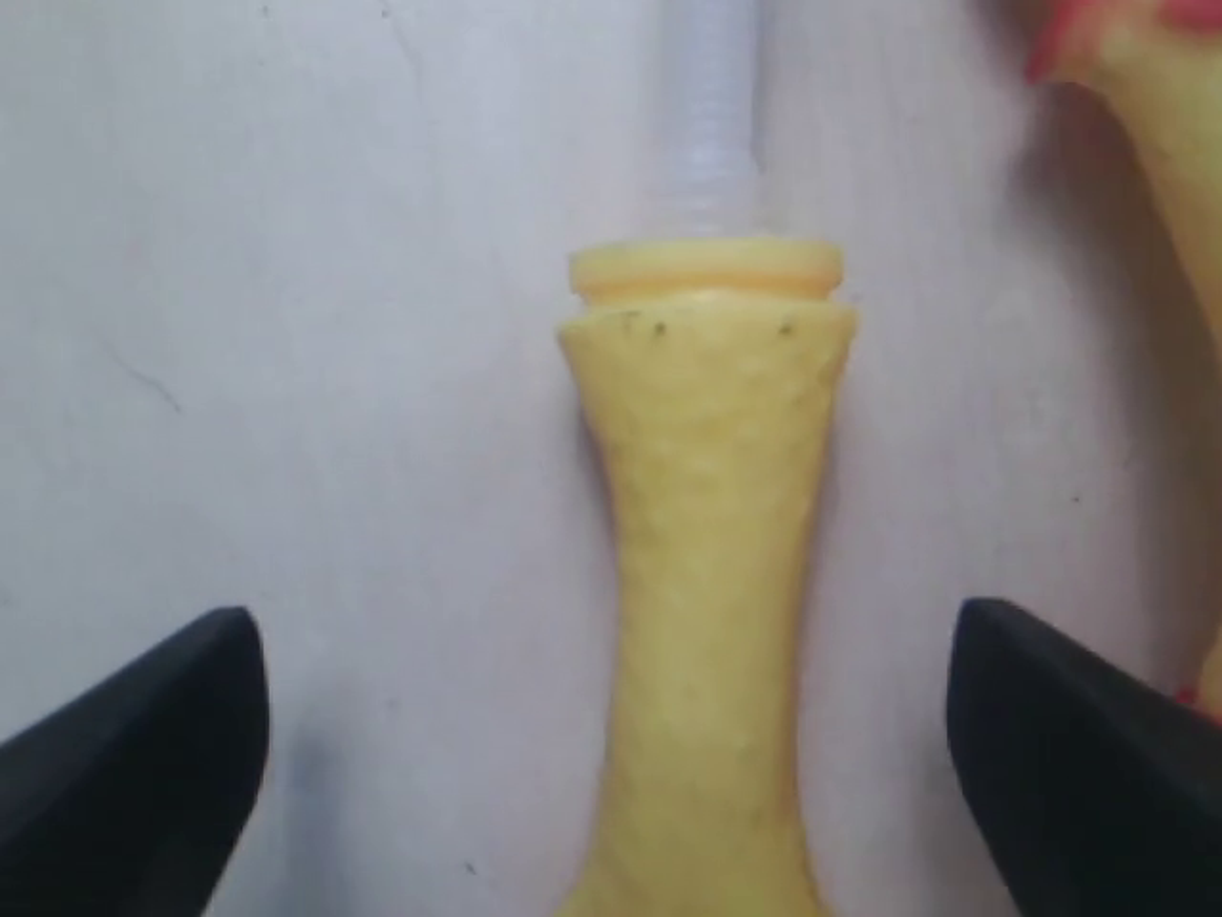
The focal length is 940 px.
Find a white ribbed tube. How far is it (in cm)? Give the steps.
Location: (707, 195)
Opposite edges: (662, 117), (755, 118)
Apparent size = √((755 − 662)² + (118 − 117)²) = 93 px
Physical size ≈ 1.5 cm
Distance from the camera = focal length × physical size ÷ apparent size = 940 × 1.5 ÷ 93 = 15.2 cm
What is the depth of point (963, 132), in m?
0.15
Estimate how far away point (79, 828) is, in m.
0.08
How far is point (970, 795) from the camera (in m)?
0.12
